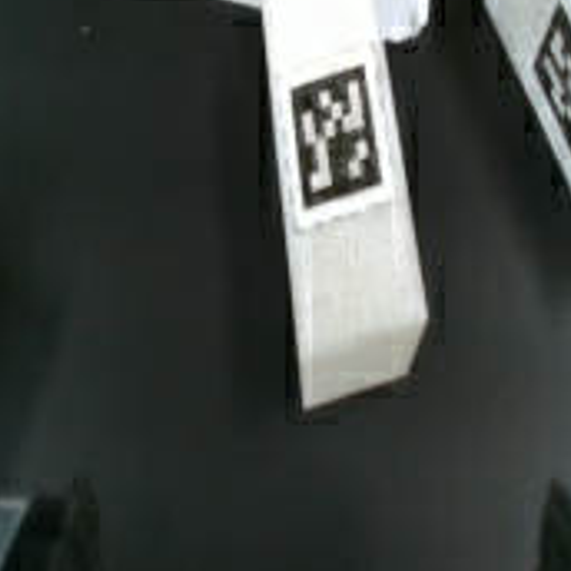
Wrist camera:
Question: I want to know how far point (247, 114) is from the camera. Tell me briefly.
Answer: The camera is 6.6 in from point (247, 114).

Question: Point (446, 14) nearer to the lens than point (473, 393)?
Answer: no

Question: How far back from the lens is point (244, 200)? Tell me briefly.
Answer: 6.4 in or so.

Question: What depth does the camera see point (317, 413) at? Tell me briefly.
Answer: I'd estimate 5.9 in.

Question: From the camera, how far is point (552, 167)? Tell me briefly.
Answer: Approximately 6.2 in.

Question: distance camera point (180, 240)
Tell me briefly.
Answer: Somewhere near 6.4 in.

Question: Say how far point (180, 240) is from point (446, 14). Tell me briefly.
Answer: About 3.8 in apart.

